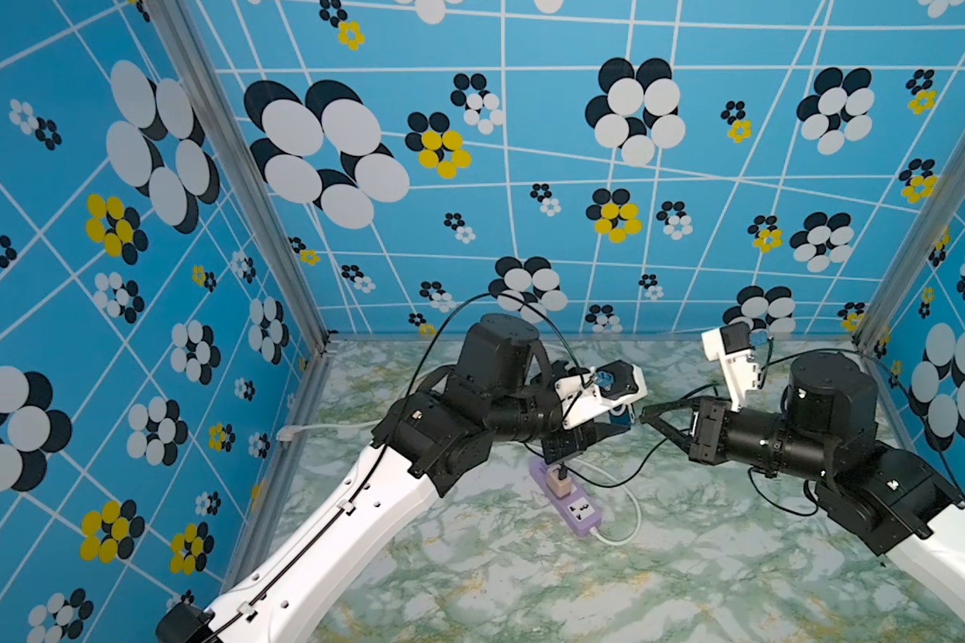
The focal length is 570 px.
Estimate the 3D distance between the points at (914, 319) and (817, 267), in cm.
20.5
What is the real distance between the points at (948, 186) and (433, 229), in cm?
89.8
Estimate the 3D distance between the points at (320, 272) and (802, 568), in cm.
102.9
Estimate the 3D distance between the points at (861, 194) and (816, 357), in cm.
65.6
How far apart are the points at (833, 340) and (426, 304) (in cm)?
88.1
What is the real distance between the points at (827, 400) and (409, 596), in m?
0.68
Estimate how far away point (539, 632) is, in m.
0.85
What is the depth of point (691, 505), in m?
0.98
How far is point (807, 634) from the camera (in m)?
0.84
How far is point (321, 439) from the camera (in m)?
1.07
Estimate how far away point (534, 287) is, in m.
1.18
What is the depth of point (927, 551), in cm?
45.0
